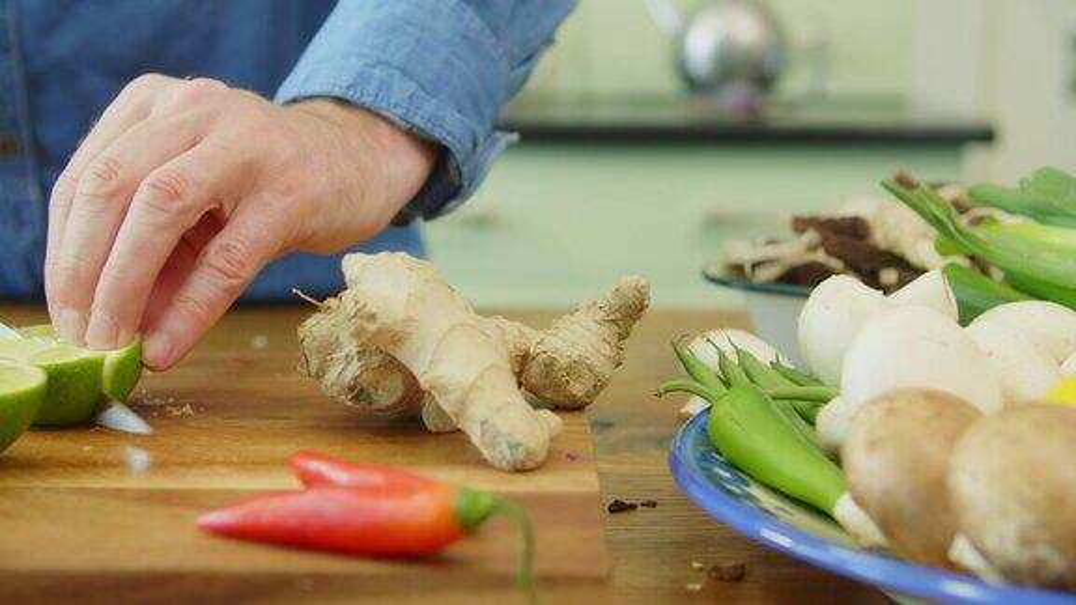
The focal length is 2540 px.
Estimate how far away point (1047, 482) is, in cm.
73.5
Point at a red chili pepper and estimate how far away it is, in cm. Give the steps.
Position in the image: (352, 473)
Endpoints: (292, 465), (434, 482)
Span in the image = sqrt((434 - 292)^2 + (482 - 465)^2) = 143 px
Actual span: about 4.7 cm
Depth = focal length * actual span / span in the image = 2540 * 4.7 / 143 = 83.5 cm
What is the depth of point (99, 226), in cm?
101.8
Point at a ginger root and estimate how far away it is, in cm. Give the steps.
Position in the image: (460, 357)
Endpoints: (299, 335), (609, 376)
Span in the image = sqrt((609 - 299)^2 + (376 - 335)^2) = 313 px
Actual span: about 11.7 cm
Depth = focal length * actual span / span in the image = 2540 * 11.7 / 313 = 94.9 cm
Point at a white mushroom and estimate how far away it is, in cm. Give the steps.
Position in the image: (908, 366)
Endpoints: (819, 415), (977, 348)
Span in the image = sqrt((977 - 819)^2 + (415 - 348)^2) = 172 px
Actual span: about 5.7 cm
Depth = focal length * actual span / span in the image = 2540 * 5.7 / 172 = 84.2 cm
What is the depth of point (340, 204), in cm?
112.2
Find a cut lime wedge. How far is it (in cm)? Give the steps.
Position in the image: (70, 383)
Endpoints: (62, 424), (73, 348)
Span in the image = sqrt((73 - 62)^2 + (424 - 348)^2) = 77 px
Actual span: about 3.0 cm
Depth = focal length * actual span / span in the image = 2540 * 3.0 / 77 = 99.0 cm
